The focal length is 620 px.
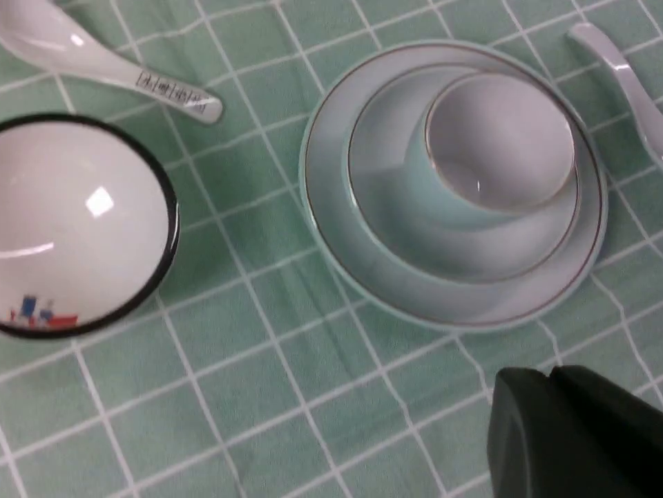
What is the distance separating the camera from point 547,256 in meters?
0.328

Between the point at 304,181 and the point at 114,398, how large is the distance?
152 mm

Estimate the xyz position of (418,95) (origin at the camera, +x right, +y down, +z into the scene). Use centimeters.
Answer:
(4.7, -8.3, 34.5)

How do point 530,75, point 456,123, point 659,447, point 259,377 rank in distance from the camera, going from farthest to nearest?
point 530,75
point 259,377
point 456,123
point 659,447

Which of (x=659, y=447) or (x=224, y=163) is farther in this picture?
(x=224, y=163)

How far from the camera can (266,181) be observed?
361 millimetres

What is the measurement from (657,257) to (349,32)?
23.8cm

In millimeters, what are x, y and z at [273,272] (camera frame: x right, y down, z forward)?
(-32, 13, 348)

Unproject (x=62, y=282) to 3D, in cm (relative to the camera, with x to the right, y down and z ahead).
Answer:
(-12.9, 1.6, 29.5)

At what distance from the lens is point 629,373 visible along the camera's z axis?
376mm

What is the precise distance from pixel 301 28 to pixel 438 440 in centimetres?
25.9

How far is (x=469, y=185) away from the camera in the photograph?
0.967ft

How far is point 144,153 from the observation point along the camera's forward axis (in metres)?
0.298

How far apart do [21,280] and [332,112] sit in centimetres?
18.8

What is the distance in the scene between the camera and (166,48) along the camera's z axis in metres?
0.369

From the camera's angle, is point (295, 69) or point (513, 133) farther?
point (295, 69)

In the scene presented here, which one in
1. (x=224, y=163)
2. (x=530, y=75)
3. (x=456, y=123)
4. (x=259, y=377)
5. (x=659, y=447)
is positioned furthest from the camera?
(x=530, y=75)

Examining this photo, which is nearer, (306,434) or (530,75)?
(306,434)

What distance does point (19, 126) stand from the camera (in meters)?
0.289

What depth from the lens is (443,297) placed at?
1.144 ft

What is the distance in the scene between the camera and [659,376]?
1.246 feet

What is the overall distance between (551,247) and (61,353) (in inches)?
10.18

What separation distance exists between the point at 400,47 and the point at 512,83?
96mm
